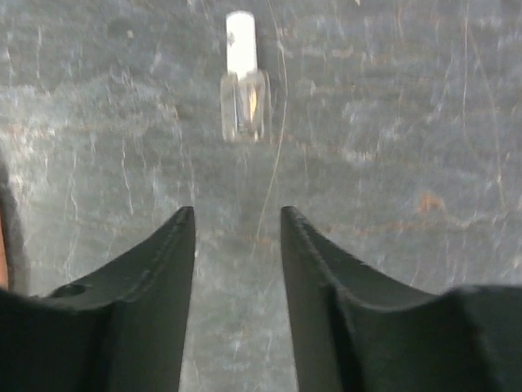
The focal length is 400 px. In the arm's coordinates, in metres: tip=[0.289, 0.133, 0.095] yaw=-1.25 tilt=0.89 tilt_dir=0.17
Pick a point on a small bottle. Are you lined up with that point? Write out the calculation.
Small bottle: pixel (245, 94)
Where the gripper would land if it went straight down: (212, 196)
Error right in the picture ≈ 0.019 m
Error up in the picture ≈ 0.059 m
Picture right, in the arm's axes = (cos(yaw), sin(yaw)) = (cos(-1.25), sin(-1.25)) = (0.315, -0.949)
Picture up, in the arm's axes = (-sin(yaw), cos(yaw)) = (0.949, 0.315)
Move = error right · picture right + error up · picture up = 0.019 · (0.315, -0.949) + 0.059 · (0.949, 0.315) = (0.062, 0.001) m
New position = tip + move = (0.289, 0.133) + (0.062, 0.001) = (0.351, 0.134) m
Distance to move = √(0.062² + 0.001²) = 0.062 m
Lined up (within 0.02 m)? 0.062 ≥ 0.02, so no
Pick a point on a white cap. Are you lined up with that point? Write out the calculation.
White cap: pixel (242, 46)
Where the gripper would land if it went straight down: (212, 196)
Error right in the picture ≈ 0.015 m
Error up in the picture ≈ 0.083 m
Picture right, in the arm's axes = (cos(yaw), sin(yaw)) = (cos(-1.25), sin(-1.25)) = (0.315, -0.949)
Picture up, in the arm's axes = (-sin(yaw), cos(yaw)) = (0.949, 0.315)
Move = error right · picture right + error up · picture up = 0.015 · (0.315, -0.949) + 0.083 · (0.949, 0.315) = (0.083, 0.012) m
New position = tip + move = (0.289, 0.133) + (0.083, 0.012) = (0.372, 0.145) m
Distance to move = √(0.083² + 0.012²) = 0.084 m
Lined up (within 0.02 m)? 0.084 ≥ 0.02, so no
